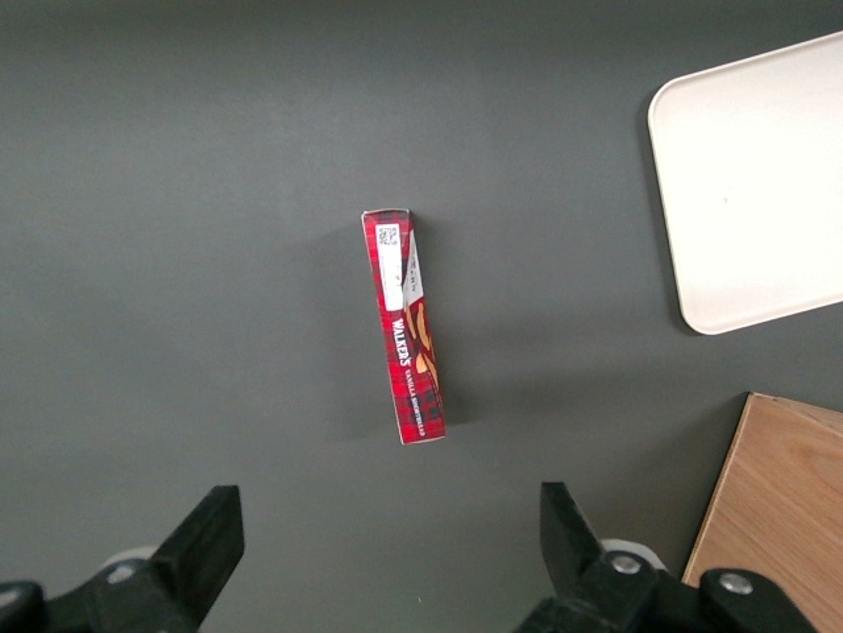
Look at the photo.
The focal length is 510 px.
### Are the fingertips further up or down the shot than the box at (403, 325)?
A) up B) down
B) down

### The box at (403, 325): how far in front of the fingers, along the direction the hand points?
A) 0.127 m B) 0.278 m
B) 0.278 m

